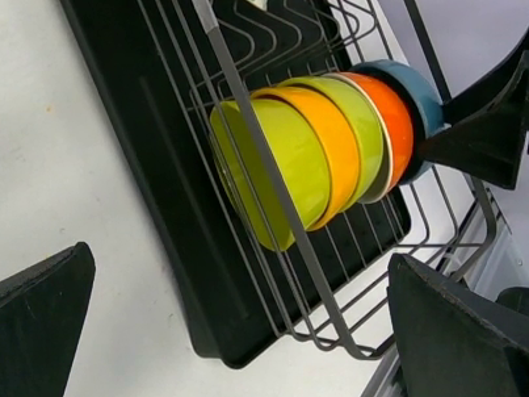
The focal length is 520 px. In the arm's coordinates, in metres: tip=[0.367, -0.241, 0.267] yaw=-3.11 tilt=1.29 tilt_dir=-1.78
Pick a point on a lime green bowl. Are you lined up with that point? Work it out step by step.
Lime green bowl: pixel (359, 111)
Where the gripper would land if lowered vertically: (5, 317)
Error right in the picture ≈ 0.178 m
Error up in the picture ≈ 0.150 m
Picture right, in the arm's axes = (cos(yaw), sin(yaw)) = (cos(-3.11), sin(-3.11)) = (-1.000, -0.032)
Picture up, in the arm's axes = (-sin(yaw), cos(yaw)) = (0.032, -1.000)
Move = error right × picture right + error up × picture up = 0.178 × (-1.000, -0.032) + 0.150 × (0.032, -1.000) = (-0.173, -0.156) m
New position = tip + move = (0.367, -0.241) + (-0.173, -0.156) = (0.194, -0.397) m
Length of the move = √((-0.173)² + (-0.156)²) = 0.233 m
Lined up (within 0.02 m)? 0.233 ≥ 0.02, so no
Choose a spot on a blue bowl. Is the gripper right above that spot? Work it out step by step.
Blue bowl: pixel (408, 84)
Where the gripper would land if lowered vertically: (5, 317)
Error right in the picture ≈ 0.239 m
Error up in the picture ≈ 0.196 m
Picture right, in the arm's axes = (cos(yaw), sin(yaw)) = (cos(-3.11), sin(-3.11)) = (-1.000, -0.032)
Picture up, in the arm's axes = (-sin(yaw), cos(yaw)) = (0.032, -1.000)
Move = error right × picture right + error up × picture up = 0.239 × (-1.000, -0.032) + 0.196 × (0.032, -1.000) = (-0.233, -0.204) m
New position = tip + move = (0.367, -0.241) + (-0.233, -0.204) = (0.134, -0.445) m
Length of the move = √((-0.233)² + (-0.204)²) = 0.310 m
Lined up (within 0.02 m)? 0.310 ≥ 0.02, so no
